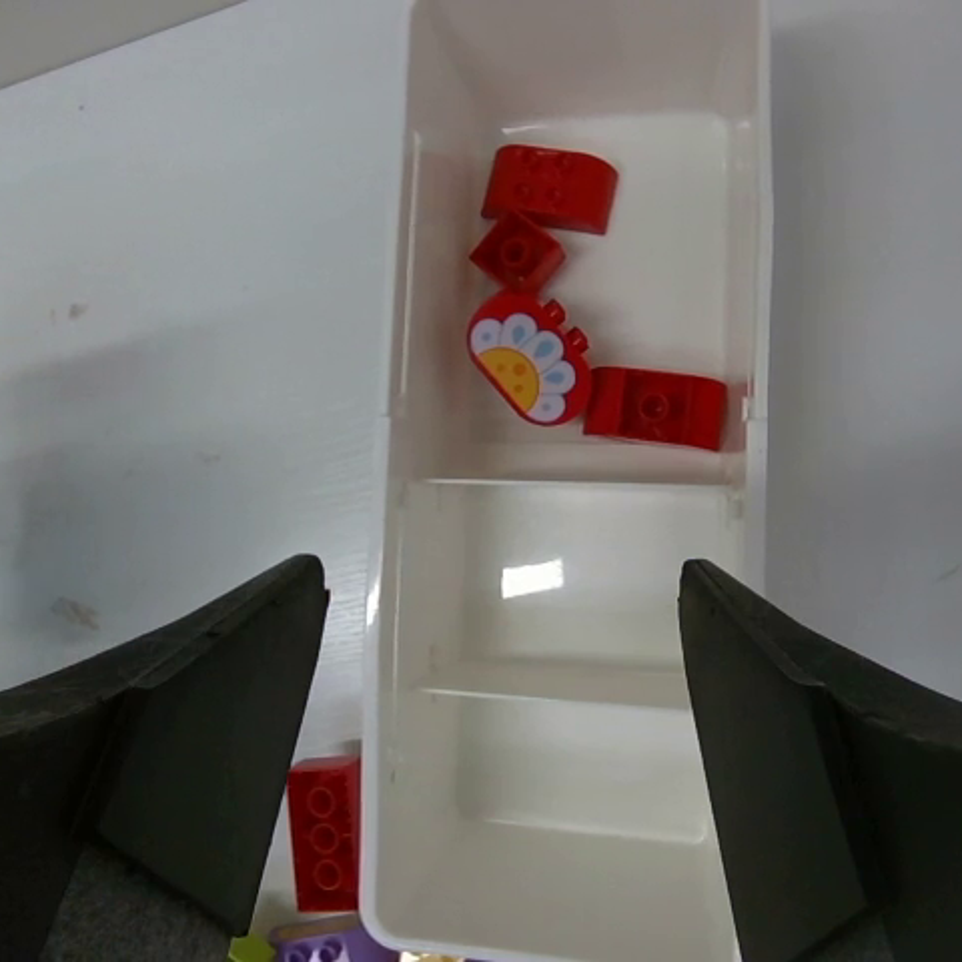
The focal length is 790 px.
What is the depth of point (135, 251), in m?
0.434
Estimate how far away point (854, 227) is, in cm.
36.2
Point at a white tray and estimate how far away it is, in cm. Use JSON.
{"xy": [540, 812], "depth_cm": 37.1}
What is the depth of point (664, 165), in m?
0.378
